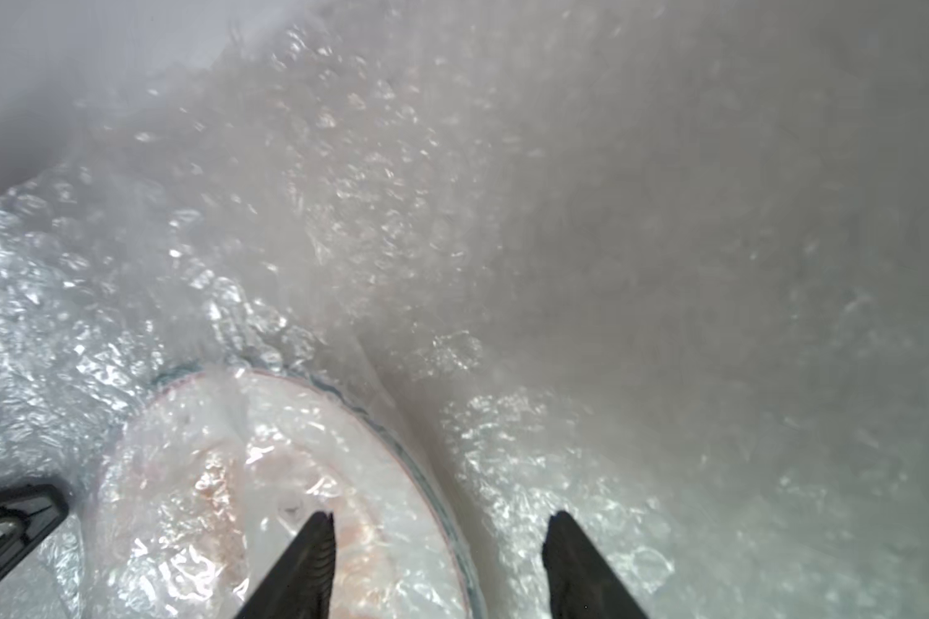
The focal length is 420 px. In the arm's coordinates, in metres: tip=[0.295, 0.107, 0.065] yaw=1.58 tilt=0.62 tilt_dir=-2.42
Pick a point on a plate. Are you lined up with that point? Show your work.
Plate: at (208, 508)
Going straight down, the gripper lands at: (505, 455)
Gap right in the picture ≈ -0.126 m
Gap up in the picture ≈ -0.037 m
Picture right, in the arm's axes = (cos(yaw), sin(yaw)) = (cos(1.58), sin(1.58)) = (-0.009, 1.000)
Picture up, in the arm's axes = (-sin(yaw), cos(yaw)) = (-1.000, -0.009)
Move = gap right · picture right + gap up · picture up = -0.126 · (-0.009, 1.000) + (-0.037) · (-1.000, -0.009) = (0.038, -0.126) m
New position = tip + move = (0.295, 0.107) + (0.038, -0.126) = (0.333, -0.019) m
Length of the move = √(0.038² + (-0.126)²) = 0.132 m
Lined up (within 0.02 m)? 0.132 ≥ 0.02, so no
